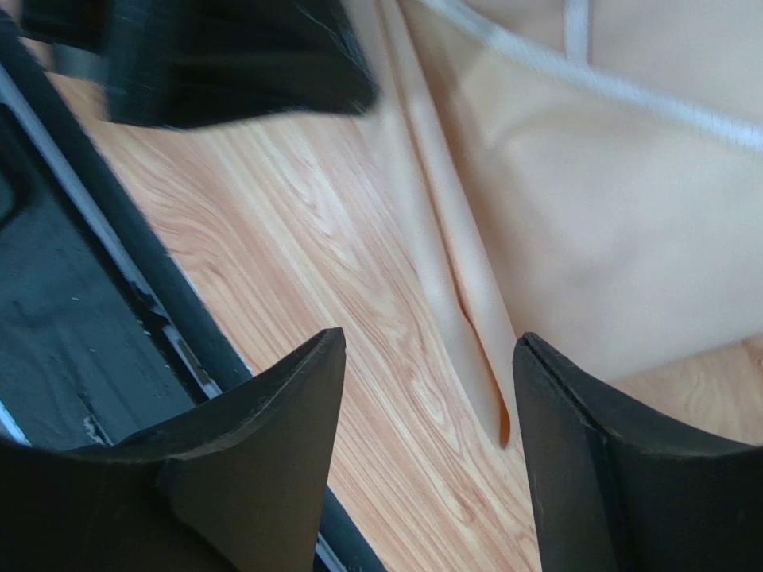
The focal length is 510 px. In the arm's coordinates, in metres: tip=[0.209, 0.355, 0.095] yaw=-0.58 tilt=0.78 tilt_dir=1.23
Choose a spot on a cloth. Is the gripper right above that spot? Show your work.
Cloth: at (662, 160)
Going straight down, the gripper lands at: (453, 315)
Offset right in the picture ≈ 0.075 m
Offset up in the picture ≈ 0.057 m
Picture right, in the arm's axes = (cos(yaw), sin(yaw)) = (cos(-0.58), sin(-0.58)) = (0.836, -0.548)
Picture up, in the arm's axes = (-sin(yaw), cos(yaw)) = (0.548, 0.836)
Move = offset right · picture right + offset up · picture up = 0.075 · (0.836, -0.548) + 0.057 · (0.548, 0.836) = (0.094, 0.007) m
Target = tip + move = (0.209, 0.355) + (0.094, 0.007) = (0.303, 0.362) m
Distance to move = √(0.094² + 0.007²) = 0.094 m
Lined up (within 0.02 m)? 0.094 ≥ 0.02, so no
